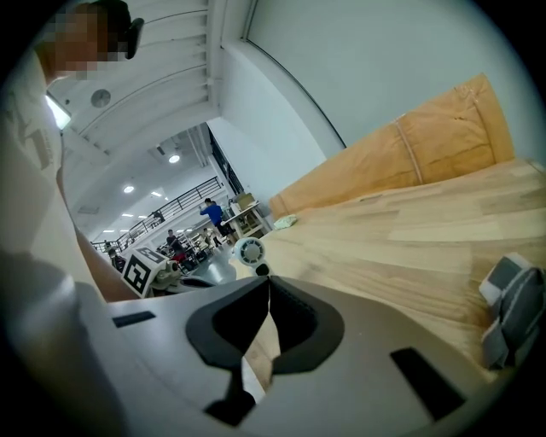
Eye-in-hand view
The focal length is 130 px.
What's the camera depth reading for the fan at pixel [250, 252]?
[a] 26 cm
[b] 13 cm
a

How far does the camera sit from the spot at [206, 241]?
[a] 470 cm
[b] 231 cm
a

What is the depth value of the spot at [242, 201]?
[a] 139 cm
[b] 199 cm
b

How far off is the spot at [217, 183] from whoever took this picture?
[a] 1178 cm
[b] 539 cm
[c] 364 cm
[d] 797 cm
b

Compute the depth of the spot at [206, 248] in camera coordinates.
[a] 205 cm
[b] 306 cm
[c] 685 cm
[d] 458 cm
d

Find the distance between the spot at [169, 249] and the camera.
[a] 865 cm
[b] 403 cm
b

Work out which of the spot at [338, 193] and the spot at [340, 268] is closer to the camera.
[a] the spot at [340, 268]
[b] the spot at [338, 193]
a

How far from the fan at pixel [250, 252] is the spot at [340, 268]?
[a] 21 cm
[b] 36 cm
a

